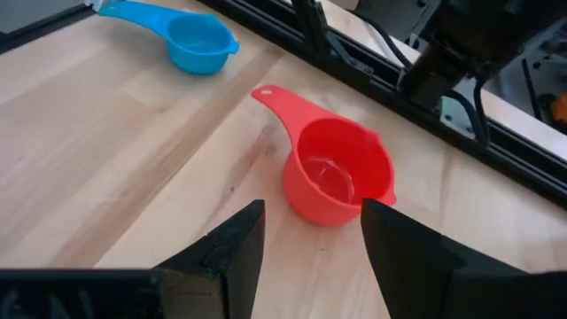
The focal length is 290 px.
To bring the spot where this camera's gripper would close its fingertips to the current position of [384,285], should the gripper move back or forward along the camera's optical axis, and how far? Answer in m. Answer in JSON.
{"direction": "back", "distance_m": 0.022}

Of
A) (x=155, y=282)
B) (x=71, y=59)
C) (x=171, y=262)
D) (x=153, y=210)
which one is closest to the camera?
(x=155, y=282)

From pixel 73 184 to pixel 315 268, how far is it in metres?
0.189

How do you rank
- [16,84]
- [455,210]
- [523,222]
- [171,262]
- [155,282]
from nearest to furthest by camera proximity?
[155,282]
[171,262]
[16,84]
[455,210]
[523,222]

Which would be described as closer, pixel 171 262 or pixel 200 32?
pixel 171 262

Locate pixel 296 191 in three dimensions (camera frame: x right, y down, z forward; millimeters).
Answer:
(9, 24, 224)

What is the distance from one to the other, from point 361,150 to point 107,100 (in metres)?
0.229

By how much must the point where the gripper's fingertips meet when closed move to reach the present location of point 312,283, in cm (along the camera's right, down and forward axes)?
(1.1, 7.3, 10.6)

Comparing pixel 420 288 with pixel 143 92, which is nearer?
pixel 420 288

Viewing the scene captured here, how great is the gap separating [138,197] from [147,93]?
10.8cm

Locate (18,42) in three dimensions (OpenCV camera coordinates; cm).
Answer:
(-23.9, -10.6, 25.5)

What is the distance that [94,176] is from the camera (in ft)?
0.692

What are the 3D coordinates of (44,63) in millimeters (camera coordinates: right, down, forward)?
(-215, -88, 254)

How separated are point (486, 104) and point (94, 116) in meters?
0.533

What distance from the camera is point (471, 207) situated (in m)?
0.311

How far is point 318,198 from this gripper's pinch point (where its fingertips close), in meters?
0.103

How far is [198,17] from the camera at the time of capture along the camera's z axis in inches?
11.66

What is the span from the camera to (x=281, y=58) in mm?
358

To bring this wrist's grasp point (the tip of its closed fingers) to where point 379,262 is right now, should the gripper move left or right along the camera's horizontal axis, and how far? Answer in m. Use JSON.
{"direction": "right", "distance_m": 0.019}

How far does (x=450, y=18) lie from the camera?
27.4 centimetres

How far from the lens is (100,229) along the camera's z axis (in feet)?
0.633

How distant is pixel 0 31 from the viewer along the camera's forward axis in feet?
0.830

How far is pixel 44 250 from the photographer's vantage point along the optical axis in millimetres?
177

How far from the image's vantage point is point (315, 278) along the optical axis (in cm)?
21.8

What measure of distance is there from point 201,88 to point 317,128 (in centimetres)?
12.9

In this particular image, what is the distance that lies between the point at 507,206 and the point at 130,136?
15.95 inches

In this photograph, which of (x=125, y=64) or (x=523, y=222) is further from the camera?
(x=523, y=222)
